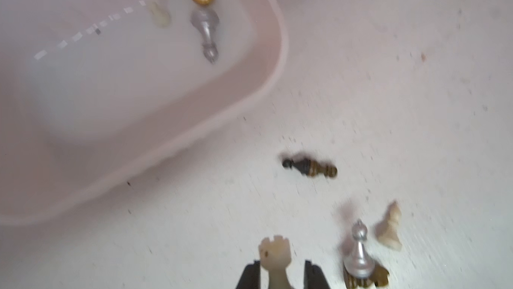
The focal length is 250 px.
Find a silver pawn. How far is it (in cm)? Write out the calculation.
Pixel: (204, 18)
Edges: (200, 7), (218, 53)
Apparent size = √((218 - 200)² + (53 - 7)²) = 49 px
Physical size ≈ 4.5 cm
Depth = focal length × physical size / apparent size = 250 × 4.5 / 49 = 23.0 cm
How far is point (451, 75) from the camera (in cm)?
25.3
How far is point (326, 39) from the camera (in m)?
0.253
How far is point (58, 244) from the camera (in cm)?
22.0
